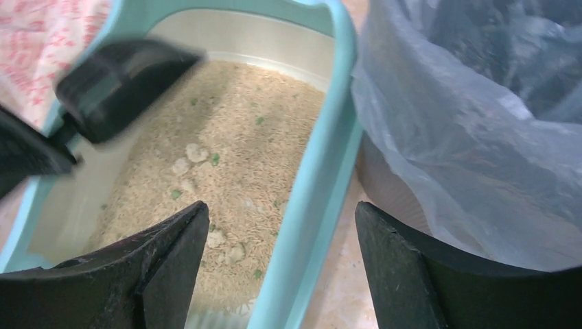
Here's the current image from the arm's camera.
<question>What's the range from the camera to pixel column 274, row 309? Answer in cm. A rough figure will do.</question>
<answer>25 cm</answer>
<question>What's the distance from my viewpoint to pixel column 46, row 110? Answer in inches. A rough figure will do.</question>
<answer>16 in</answer>
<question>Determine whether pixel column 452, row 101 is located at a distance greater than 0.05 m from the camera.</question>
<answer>yep</answer>
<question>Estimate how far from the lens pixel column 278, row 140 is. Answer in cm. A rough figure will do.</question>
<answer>42 cm</answer>
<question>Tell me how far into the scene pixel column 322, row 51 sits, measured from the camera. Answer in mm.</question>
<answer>384 mm</answer>
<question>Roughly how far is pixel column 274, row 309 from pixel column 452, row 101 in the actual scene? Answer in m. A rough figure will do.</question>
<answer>0.22 m</answer>
